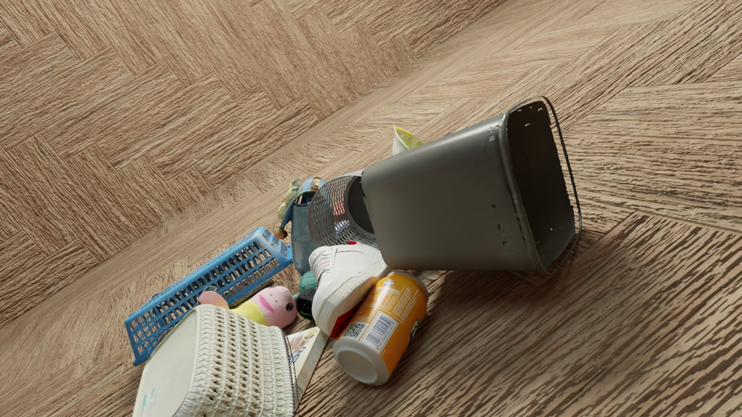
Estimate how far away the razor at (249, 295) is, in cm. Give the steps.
Edges: (230, 306), (273, 281)
Actual size parallel to the image plane: about 10.8 cm
Size in the image = sqrt((273 - 230)^2 + (306 - 281)^2) = 50 px
Focal length: about 530 px
Depth = focal length * actual size / size in the image = 530 * 10.8 / 50 = 114.5 cm
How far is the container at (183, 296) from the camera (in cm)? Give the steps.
Edges: (130, 341), (282, 242)
Actual size parallel to the image plane: about 38.9 cm
Size in the image = sqrt((282 - 130)^2 + (341 - 242)^2) = 181 px
Depth = focal length * actual size / size in the image = 530 * 38.9 / 181 = 113.9 cm
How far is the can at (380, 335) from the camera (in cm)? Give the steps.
Edges: (412, 275), (350, 376)
Actual size parallel to the image plane: about 15.4 cm
Size in the image = sqrt((412 - 350)^2 + (376 - 275)^2) = 119 px
Depth = focal length * actual size / size in the image = 530 * 15.4 / 119 = 68.6 cm
